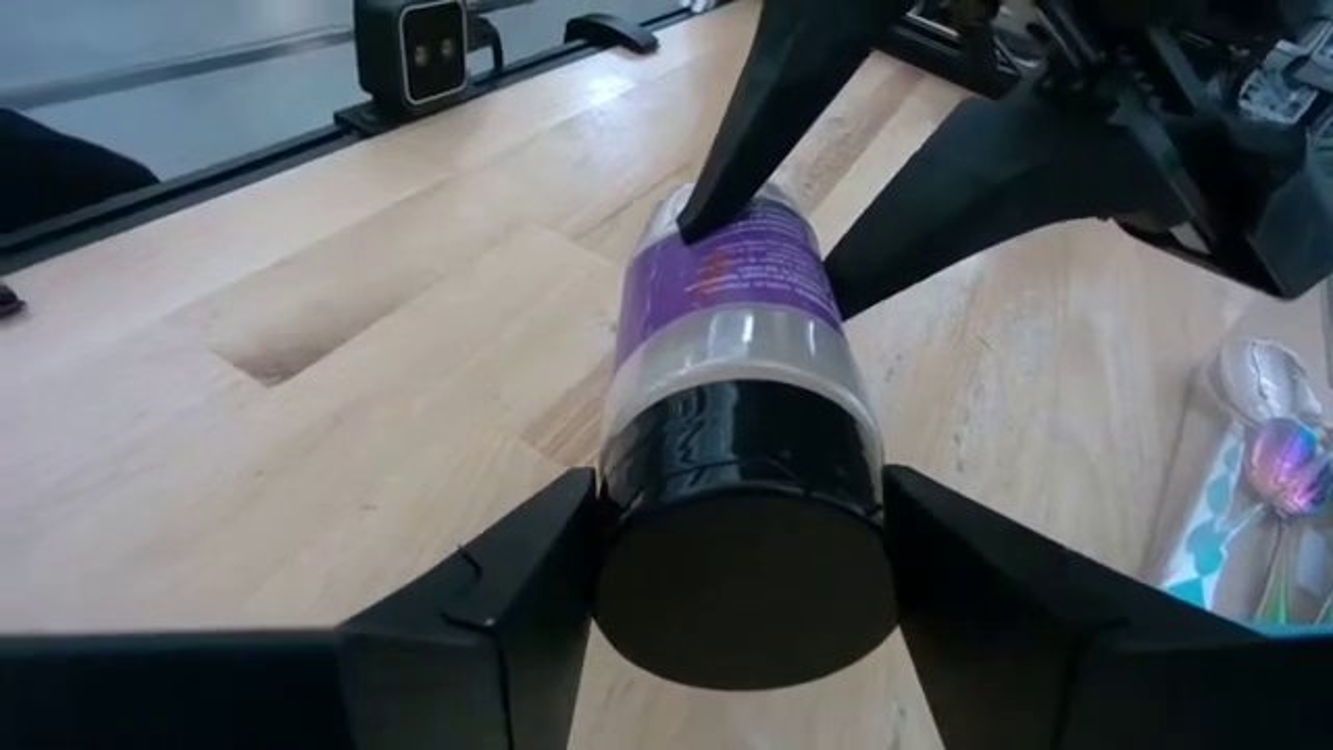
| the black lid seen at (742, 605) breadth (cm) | 3.3 |
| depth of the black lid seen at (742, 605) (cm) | 8.7 |
